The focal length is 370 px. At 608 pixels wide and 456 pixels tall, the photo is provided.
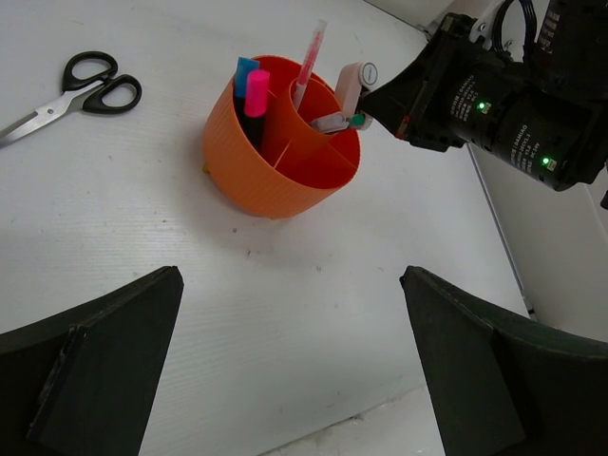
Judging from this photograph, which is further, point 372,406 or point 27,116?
point 372,406

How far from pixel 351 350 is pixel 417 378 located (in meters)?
0.111

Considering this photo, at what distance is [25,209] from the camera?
11.05 inches

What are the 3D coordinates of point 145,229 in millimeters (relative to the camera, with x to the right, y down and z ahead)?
(-143, -4, 329)

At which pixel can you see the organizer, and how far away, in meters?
[275,185], 0.329 meters

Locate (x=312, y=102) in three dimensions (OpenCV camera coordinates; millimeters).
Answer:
(5, -128, 362)

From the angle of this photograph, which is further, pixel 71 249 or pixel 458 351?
pixel 71 249

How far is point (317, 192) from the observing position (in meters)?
0.341

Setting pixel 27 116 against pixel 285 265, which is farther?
pixel 285 265

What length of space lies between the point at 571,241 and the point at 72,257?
2.629 feet

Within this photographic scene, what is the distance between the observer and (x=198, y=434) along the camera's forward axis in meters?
0.297

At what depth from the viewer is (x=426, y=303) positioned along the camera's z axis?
0.124 metres

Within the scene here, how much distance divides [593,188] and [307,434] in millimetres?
670

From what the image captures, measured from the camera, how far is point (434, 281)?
0.394 ft

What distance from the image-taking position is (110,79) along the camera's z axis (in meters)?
0.353

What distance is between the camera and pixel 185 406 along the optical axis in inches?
11.76

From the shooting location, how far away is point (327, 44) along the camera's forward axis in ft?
1.981

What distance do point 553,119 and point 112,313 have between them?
0.256 meters

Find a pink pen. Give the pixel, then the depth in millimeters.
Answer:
(309, 59), 321 millimeters
